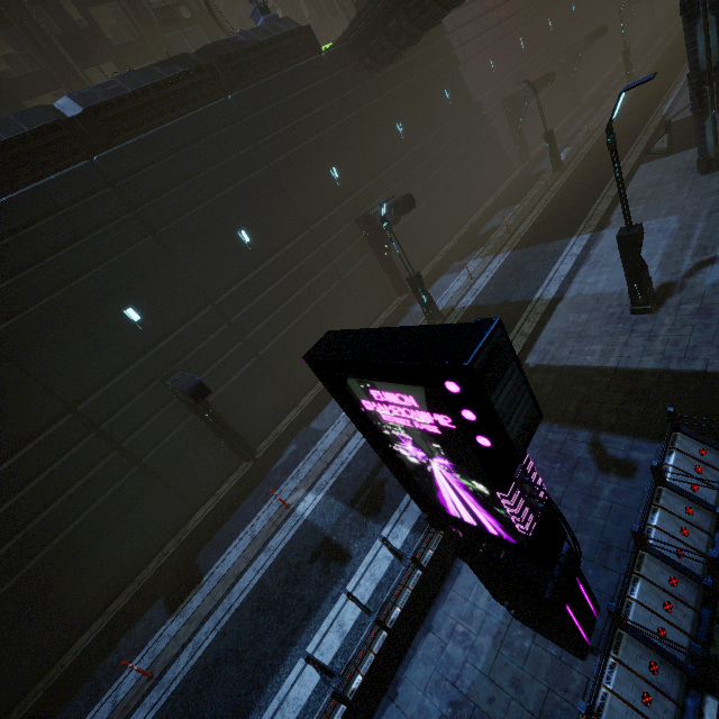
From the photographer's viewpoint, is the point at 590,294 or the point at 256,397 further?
the point at 256,397

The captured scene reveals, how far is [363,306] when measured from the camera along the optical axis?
19641 mm

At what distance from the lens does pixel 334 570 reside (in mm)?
9039

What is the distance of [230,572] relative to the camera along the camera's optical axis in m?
10.9

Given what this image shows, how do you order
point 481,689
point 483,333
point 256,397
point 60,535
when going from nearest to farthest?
1. point 483,333
2. point 481,689
3. point 60,535
4. point 256,397

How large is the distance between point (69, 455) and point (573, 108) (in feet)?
151

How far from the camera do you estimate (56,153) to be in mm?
11820

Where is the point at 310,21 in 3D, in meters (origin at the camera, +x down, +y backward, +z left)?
(-26.75, -28.48, 3.87)

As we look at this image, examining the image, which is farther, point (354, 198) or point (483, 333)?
point (354, 198)

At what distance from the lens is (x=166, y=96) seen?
1389 centimetres

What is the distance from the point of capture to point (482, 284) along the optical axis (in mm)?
16594

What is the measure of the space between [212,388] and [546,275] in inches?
558

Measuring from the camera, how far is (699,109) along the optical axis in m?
12.8

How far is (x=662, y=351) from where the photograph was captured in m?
8.88

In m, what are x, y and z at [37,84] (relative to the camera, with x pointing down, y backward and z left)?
(-14.90, -19.50, 17.46)

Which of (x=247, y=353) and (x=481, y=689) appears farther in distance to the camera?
(x=247, y=353)

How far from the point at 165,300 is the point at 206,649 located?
11234 millimetres

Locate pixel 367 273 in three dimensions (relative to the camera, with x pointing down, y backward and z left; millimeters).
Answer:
(-4673, -19547, -458)

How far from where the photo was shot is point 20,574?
37.1 feet

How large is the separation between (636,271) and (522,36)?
3103cm

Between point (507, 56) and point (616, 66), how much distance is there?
21.9m

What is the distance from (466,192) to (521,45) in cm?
1510

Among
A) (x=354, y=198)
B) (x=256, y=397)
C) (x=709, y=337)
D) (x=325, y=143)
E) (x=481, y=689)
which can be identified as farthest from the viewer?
(x=354, y=198)
